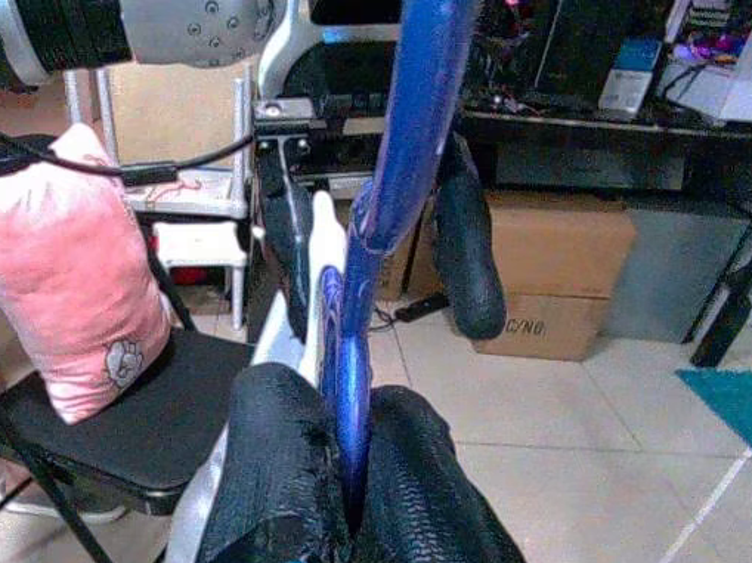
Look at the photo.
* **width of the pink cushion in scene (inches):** 9.0
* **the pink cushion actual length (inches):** 13.3
